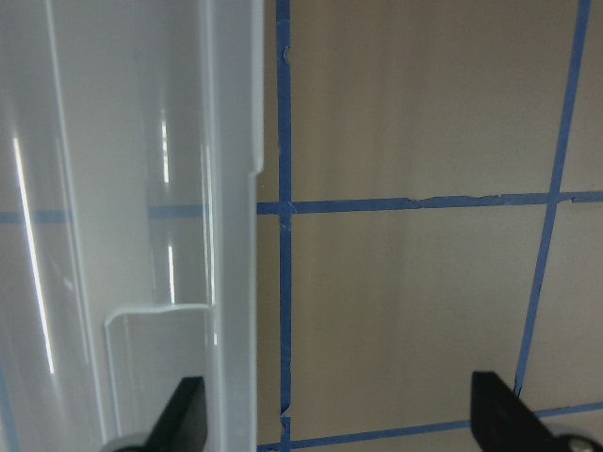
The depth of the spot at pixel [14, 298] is 0.339 m.
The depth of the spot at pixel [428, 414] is 0.443 m.
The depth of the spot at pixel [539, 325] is 0.431 m.
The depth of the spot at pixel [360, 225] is 0.367 m.
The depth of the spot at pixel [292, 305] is 0.380 m.
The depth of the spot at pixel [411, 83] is 0.337 m.
